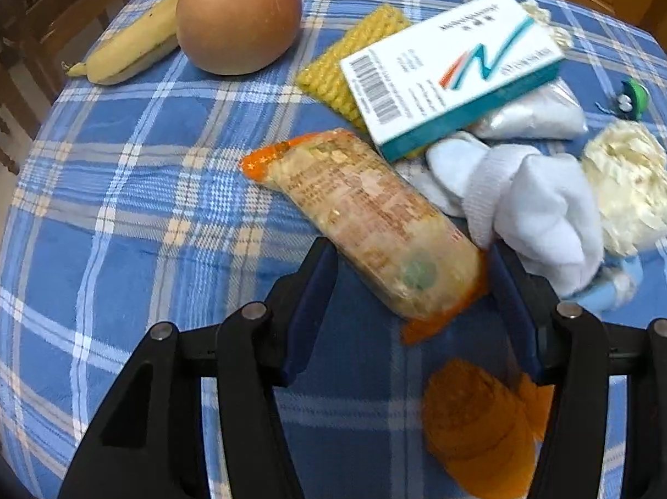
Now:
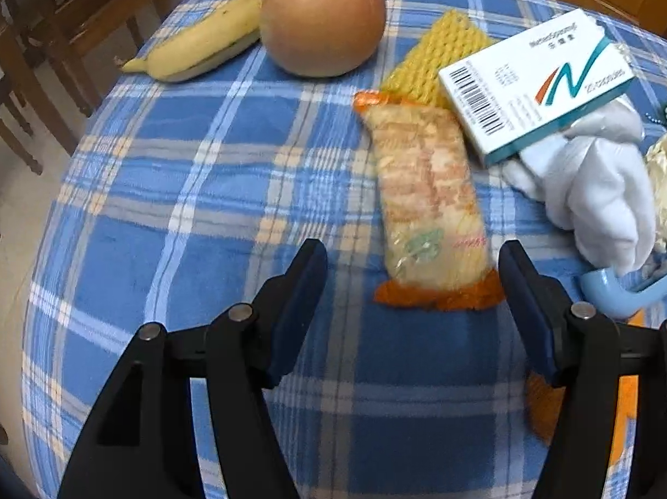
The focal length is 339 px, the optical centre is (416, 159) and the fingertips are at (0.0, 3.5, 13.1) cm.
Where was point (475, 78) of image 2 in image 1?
[376, 65]
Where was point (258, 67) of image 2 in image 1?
[183, 67]
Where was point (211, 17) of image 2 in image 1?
[141, 19]
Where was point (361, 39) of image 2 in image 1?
[270, 35]
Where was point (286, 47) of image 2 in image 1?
[198, 47]
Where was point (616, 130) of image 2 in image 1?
[550, 126]
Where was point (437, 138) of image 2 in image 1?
[340, 142]
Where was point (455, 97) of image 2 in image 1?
[353, 86]
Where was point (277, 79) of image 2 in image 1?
[198, 78]
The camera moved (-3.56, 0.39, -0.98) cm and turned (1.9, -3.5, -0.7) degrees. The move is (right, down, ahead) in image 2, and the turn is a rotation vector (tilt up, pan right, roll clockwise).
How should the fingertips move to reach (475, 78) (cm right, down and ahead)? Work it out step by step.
Same point in image 1: (376, 65)
Lens distortion: small
With the camera's turn undone = (376, 65) rotated by (-1.9, 3.5, 0.7) degrees = (398, 77)
Disparity in x = 398 - 475 = -77 px
Pixels from centre = 398 - 416 = -18 px
Depth = (focal length * move right - pixels from centre * move ahead) / disparity = (339 * (-3.56) - (-18) * (-0.98)) / (-77) = (-1206.84 - 17.64) / (-77) = -1224.48 / (-77) = 15.9 cm
Right of the camera: about 2.9 cm
Down from the camera: about -4.0 cm
Offset = (right, down, depth) - fingertips = (2.9, -4.0, 15.9) - (0.0, 3.5, 13.1) = (2.9, -7.5, 2.8) cm
If I closed now, would that point be between the fingertips? no
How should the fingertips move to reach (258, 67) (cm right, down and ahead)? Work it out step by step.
Same point in image 1: (183, 67)
Lens distortion: too large to triangulate
Depth: about 18.9 cm
Right of the camera: about -9.8 cm
Down from the camera: about -5.7 cm
Offset = (right, down, depth) - fingertips = (-9.8, -5.7, 18.9) - (0.0, 3.5, 13.1) = (-9.8, -9.2, 5.8) cm
If I closed now, would that point be between the fingertips? no
